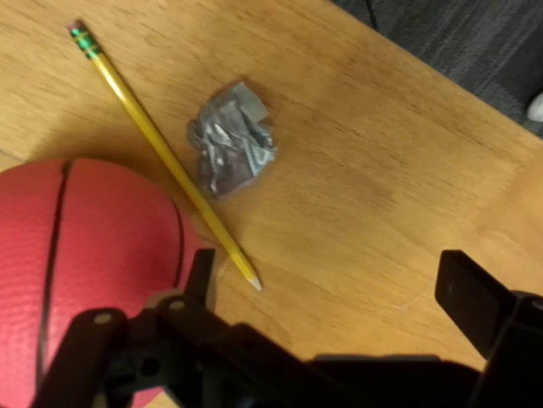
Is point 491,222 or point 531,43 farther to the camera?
point 531,43

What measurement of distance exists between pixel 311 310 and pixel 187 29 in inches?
7.50

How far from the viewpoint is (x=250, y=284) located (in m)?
0.269

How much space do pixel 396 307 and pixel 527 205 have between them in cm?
10.5

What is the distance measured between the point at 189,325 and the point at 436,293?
0.342ft

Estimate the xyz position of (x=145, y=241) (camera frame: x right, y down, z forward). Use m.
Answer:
(-0.049, 0.014, 0.158)

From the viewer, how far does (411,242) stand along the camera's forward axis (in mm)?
270

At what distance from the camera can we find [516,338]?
96 millimetres

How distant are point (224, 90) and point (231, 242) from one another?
0.298 ft

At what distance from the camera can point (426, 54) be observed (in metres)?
1.132

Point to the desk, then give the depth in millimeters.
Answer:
(384, 187), 251 millimeters

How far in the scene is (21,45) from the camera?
0.634ft

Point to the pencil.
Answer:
(164,151)

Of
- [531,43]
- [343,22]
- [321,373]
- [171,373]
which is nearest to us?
[321,373]

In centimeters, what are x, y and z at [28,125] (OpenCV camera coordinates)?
(-12.6, -4.1, 20.9)

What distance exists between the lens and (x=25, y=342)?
0.133 meters

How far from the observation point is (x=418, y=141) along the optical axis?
241 mm

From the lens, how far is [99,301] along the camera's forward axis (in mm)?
141

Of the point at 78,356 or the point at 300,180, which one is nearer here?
the point at 78,356
